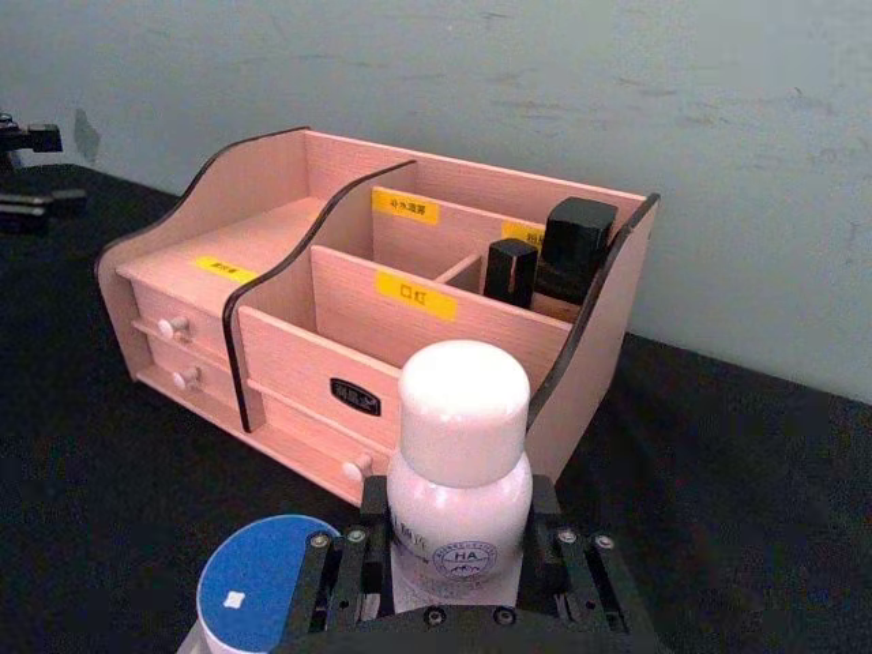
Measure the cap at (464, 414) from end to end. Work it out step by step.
Physical size ≈ 3.6 cm
Endpoints: (464, 341), (464, 487)
Apparent size = 487 − 341 = 146 px
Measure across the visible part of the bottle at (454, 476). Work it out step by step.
Physical size ≈ 3.8 cm
Endpoints: (388, 477), (530, 475)
Apparent size = √((530 − 388)² + (477 − 475)²) = 142 px
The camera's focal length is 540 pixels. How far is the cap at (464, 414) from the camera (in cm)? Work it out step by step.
Distance = focal length × physical size / apparent size = 540 × 3.6 / 146 = 13.3 cm
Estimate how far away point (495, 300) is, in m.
0.29
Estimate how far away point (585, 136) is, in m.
0.41
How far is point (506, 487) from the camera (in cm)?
13.6
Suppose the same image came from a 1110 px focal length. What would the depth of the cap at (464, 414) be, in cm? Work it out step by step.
Distance = focal length × physical size / apparent size = 1110 × 3.6 / 146 = 27.4 cm
